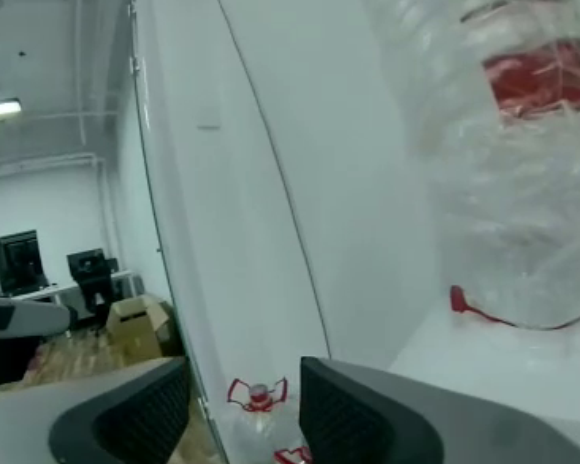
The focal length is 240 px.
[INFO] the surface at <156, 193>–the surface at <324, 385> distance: 766 mm
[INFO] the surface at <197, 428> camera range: 1019 mm
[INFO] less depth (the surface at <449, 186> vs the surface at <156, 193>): the surface at <449, 186>
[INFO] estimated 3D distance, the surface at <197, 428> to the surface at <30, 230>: 4206 mm
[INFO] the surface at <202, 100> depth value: 803 mm
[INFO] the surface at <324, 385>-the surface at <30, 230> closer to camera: the surface at <324, 385>
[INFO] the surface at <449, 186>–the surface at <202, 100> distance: 875 mm
